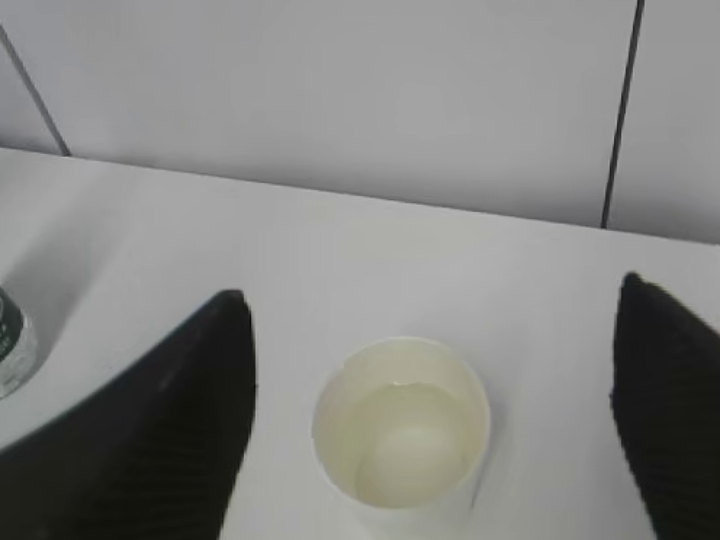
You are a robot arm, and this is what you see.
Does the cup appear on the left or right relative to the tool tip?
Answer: left
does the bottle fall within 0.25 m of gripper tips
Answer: nope
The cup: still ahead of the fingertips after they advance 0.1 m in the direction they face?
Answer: yep
